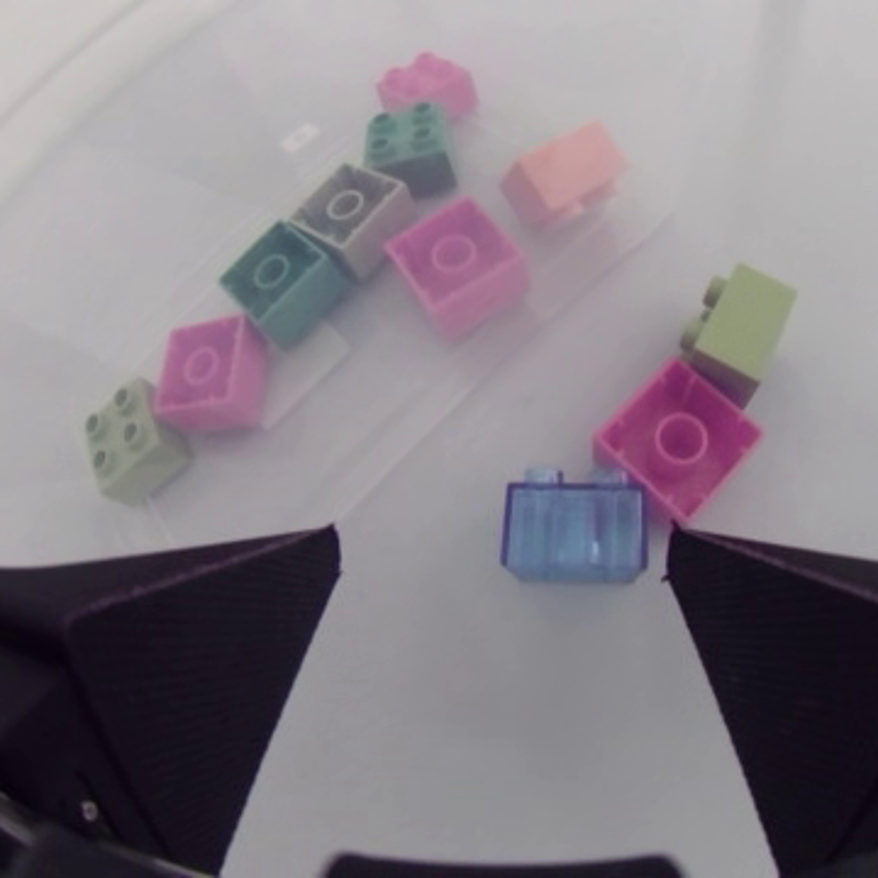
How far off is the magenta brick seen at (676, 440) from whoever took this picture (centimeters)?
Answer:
13.3
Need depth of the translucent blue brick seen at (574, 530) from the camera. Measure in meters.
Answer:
0.117
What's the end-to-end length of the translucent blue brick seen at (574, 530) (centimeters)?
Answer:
3.1
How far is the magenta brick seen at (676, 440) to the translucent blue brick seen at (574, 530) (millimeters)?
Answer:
37
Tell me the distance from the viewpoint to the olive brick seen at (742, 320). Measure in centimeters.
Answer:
12.9
